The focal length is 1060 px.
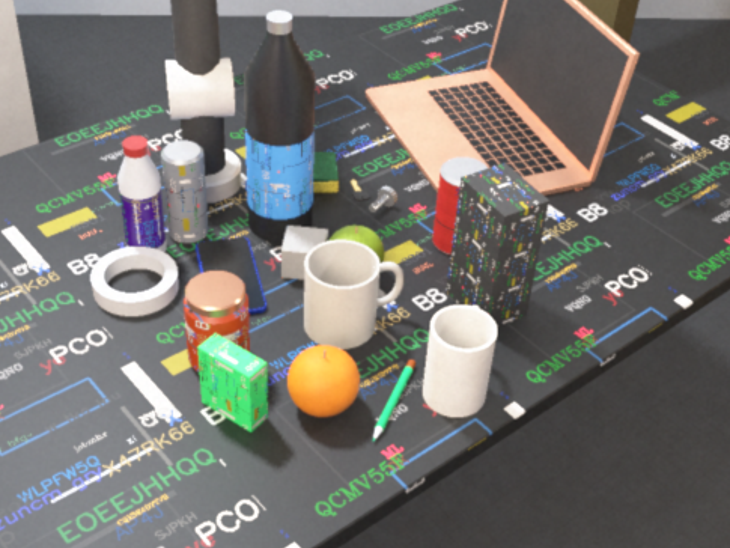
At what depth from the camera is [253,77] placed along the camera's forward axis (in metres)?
1.286

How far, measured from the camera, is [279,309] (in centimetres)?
133.0

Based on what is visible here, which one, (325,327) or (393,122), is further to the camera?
(393,122)

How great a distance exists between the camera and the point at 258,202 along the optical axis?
4.586 ft

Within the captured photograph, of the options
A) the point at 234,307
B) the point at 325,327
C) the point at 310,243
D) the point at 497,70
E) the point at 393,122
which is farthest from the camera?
the point at 497,70

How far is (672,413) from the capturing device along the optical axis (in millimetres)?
2306

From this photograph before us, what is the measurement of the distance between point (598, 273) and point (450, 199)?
0.229m

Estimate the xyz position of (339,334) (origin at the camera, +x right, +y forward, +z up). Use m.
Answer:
(-0.031, 1.266, -0.073)

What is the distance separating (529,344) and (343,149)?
1.549ft

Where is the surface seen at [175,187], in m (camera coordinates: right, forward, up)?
(-0.242, 1.356, 0.111)

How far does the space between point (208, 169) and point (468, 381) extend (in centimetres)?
52.2

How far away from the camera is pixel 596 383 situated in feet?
7.759

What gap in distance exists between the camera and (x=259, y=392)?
3.776ft

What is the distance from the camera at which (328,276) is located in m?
1.315

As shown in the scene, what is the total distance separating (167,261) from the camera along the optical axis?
1.353 meters

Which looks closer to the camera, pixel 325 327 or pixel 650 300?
pixel 325 327

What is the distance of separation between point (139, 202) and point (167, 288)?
115 millimetres
